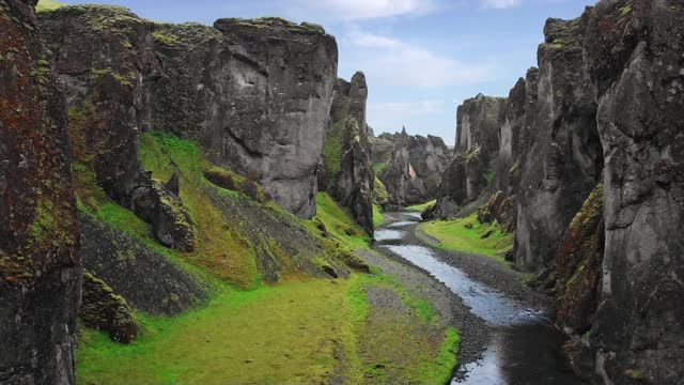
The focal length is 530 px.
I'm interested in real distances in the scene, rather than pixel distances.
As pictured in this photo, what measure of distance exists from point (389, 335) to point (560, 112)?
118 feet

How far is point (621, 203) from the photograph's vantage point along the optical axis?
2989 centimetres

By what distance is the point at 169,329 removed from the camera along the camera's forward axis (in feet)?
106

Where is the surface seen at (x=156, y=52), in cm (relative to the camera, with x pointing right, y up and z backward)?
(-2039, 1534, -5866)

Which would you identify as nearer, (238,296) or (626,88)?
(626,88)

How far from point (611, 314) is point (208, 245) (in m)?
30.8

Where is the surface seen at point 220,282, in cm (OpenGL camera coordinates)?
(-971, -723, -4272)

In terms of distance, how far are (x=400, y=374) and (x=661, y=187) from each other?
673 inches

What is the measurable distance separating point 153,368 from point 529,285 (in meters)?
42.3

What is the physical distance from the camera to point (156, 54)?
192ft

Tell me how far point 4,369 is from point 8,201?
19.0 ft

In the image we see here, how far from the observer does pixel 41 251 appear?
19.8 m

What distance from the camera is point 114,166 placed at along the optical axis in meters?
43.2

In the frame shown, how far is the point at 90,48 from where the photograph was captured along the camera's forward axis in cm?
4628

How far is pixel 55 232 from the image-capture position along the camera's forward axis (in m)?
20.9

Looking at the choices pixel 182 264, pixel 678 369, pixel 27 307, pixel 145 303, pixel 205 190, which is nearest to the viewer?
pixel 27 307

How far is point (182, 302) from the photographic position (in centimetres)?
3647

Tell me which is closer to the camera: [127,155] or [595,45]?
[595,45]

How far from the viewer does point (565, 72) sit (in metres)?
59.4

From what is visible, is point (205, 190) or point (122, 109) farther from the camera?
point (205, 190)

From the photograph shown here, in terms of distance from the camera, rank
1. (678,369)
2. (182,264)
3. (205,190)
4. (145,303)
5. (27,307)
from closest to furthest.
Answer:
(27,307)
(678,369)
(145,303)
(182,264)
(205,190)

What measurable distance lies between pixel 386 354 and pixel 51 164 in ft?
70.6

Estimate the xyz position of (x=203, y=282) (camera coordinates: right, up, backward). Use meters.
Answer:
(-10.57, -6.90, -40.75)
